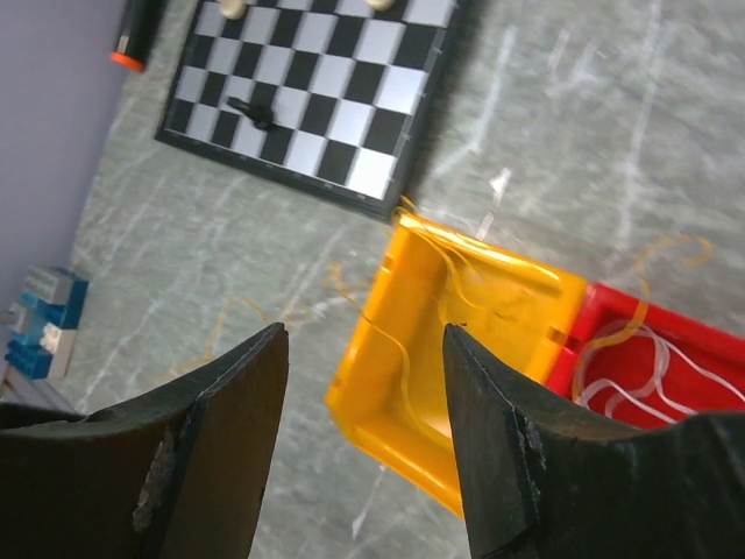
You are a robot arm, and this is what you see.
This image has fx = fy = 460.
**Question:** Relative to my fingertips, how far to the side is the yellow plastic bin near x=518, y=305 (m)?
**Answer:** right: 0.105

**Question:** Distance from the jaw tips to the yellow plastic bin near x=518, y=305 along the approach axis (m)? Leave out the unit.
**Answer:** 0.117

